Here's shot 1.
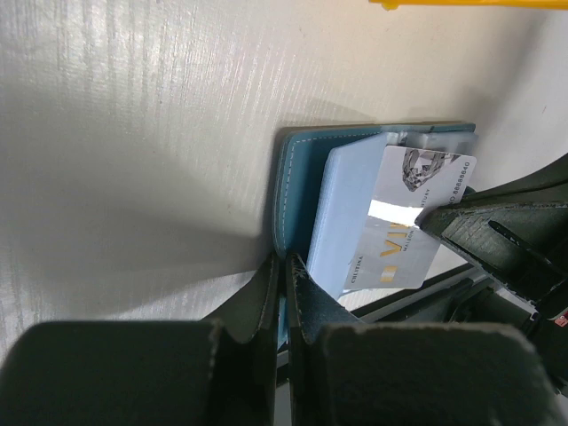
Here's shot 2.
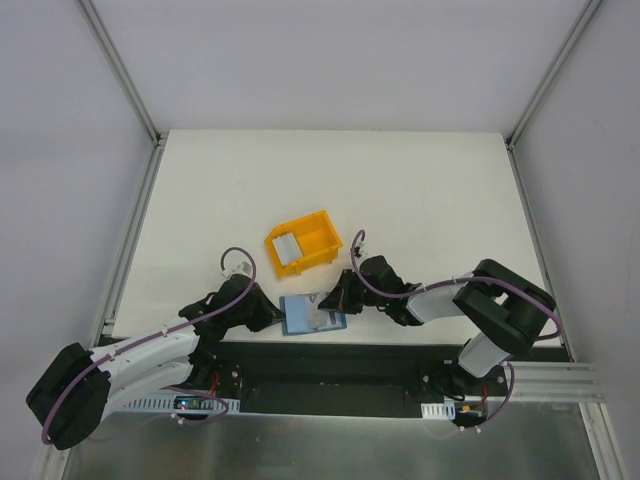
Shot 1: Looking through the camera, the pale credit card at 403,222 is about 18.7 cm away.
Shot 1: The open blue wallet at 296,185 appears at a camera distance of 12.7 cm.
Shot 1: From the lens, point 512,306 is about 43.6 cm away.
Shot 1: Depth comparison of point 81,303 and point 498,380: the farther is point 81,303.
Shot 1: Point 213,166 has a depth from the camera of 10.9 cm.
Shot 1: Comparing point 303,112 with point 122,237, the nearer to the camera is point 122,237.
